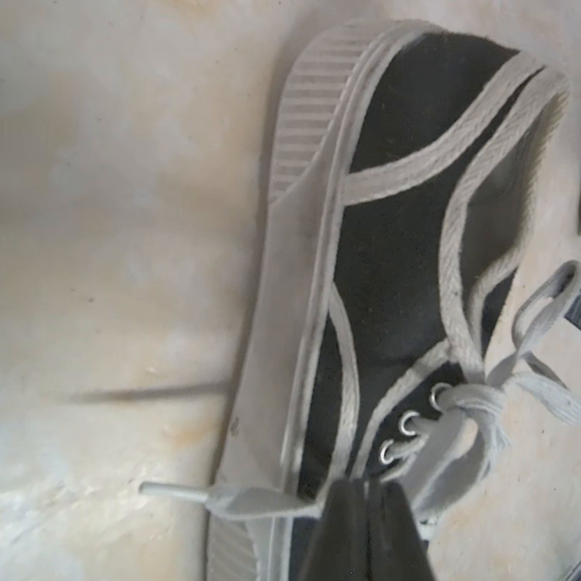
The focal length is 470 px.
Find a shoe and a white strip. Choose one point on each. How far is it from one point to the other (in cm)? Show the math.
Shoe: pixel (417, 119), depth ≈ 12.9 cm
White strip: pixel (385, 180), depth ≈ 12.4 cm
Gap in the image plane ≈ 1.8 cm
Depth gap = 12.9 - 12.4 = 0.5 cm
Distance = √(gap in the image plane² + depth gap²) = √(1.8² + 0.5²) = 1.9 cm
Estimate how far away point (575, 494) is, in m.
0.513
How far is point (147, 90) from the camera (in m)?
0.130
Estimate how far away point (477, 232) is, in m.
0.142
